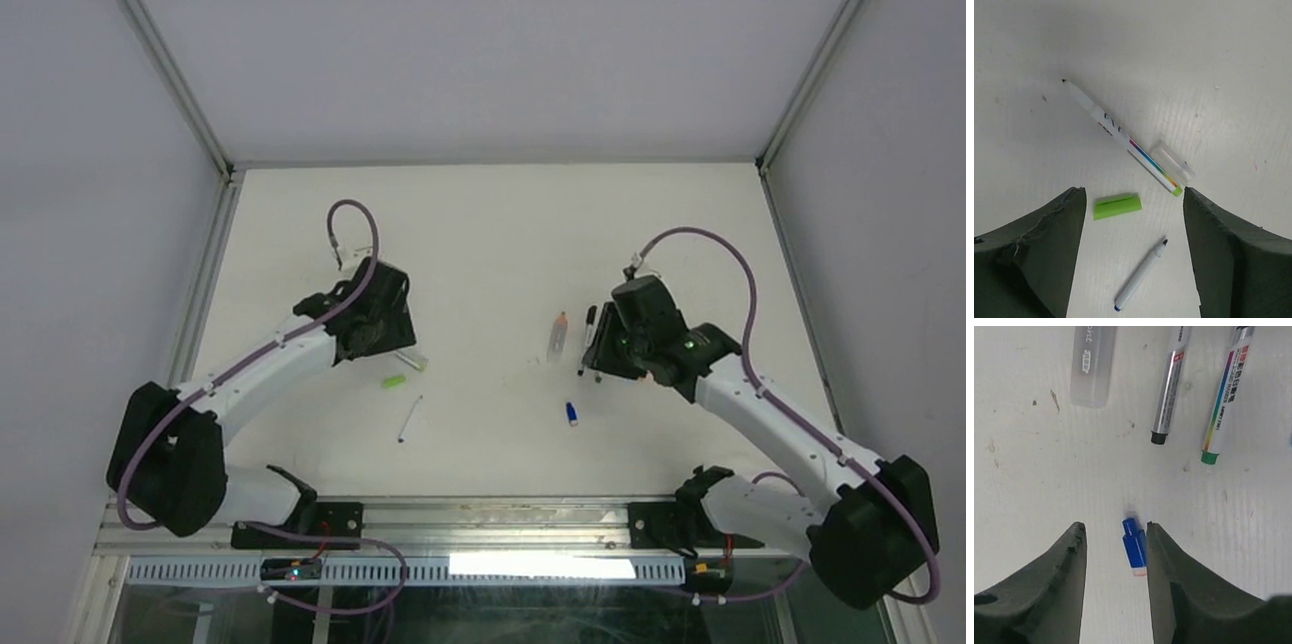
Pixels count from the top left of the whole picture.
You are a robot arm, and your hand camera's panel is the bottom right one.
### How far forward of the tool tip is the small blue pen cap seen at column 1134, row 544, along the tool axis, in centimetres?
Estimated 4.5 cm.

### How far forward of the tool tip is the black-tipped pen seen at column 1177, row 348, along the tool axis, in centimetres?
Estimated 10.5 cm.

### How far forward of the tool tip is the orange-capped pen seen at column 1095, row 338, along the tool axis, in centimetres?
Estimated 11.9 cm.

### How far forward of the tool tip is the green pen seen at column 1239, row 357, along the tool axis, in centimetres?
Estimated 9.3 cm.

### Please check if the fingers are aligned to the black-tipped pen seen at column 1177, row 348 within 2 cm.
No

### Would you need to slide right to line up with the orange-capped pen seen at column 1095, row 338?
No

